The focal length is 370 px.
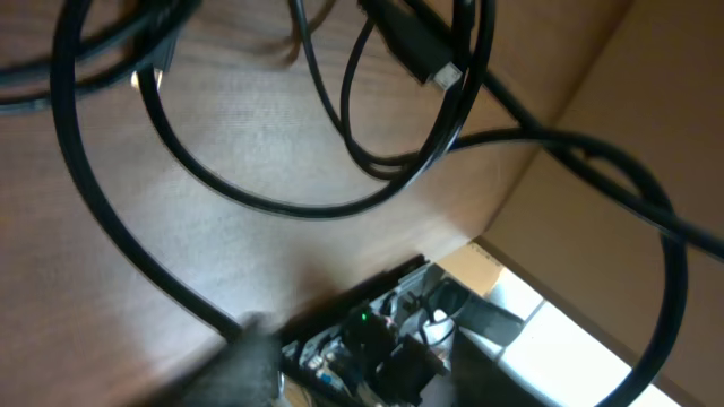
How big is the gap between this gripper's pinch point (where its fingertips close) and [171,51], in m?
0.161

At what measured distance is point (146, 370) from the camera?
30.6 centimetres

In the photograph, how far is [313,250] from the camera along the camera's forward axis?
1.267 feet

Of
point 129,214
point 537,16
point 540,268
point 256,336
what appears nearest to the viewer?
point 256,336

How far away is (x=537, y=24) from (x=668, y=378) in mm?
709

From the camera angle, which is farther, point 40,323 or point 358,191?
point 358,191

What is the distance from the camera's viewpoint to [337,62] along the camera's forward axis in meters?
0.256

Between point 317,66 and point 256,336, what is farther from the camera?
point 317,66

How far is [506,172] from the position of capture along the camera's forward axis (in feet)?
2.415

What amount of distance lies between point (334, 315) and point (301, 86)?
0.339m

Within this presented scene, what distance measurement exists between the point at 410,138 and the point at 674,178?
593 mm

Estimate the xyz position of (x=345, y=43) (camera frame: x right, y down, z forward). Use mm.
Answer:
(-12, -110, 250)

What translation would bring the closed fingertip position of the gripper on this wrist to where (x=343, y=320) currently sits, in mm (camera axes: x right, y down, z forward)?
(-26, 123, 399)

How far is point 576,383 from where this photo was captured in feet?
7.907

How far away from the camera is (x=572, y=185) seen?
2.606 feet

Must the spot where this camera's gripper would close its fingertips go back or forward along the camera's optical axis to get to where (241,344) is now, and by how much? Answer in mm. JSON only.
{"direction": "back", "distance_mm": 22}

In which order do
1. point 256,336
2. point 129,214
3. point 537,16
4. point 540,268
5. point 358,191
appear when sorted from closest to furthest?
point 256,336 < point 129,214 < point 358,191 < point 537,16 < point 540,268

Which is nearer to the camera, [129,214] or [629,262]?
[129,214]

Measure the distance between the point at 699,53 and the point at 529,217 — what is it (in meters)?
0.420

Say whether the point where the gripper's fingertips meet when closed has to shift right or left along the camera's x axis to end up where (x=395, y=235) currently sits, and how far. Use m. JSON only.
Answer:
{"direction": "right", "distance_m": 0.046}

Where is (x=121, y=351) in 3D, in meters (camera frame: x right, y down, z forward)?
(-0.182, 0.110, 0.273)

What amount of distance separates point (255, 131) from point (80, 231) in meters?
0.112

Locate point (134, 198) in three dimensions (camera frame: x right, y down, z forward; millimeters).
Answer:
(-131, -3, 208)

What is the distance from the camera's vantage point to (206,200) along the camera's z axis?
246 mm

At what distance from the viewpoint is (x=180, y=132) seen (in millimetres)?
205

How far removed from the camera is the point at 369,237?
0.463m

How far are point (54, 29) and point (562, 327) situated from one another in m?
2.870
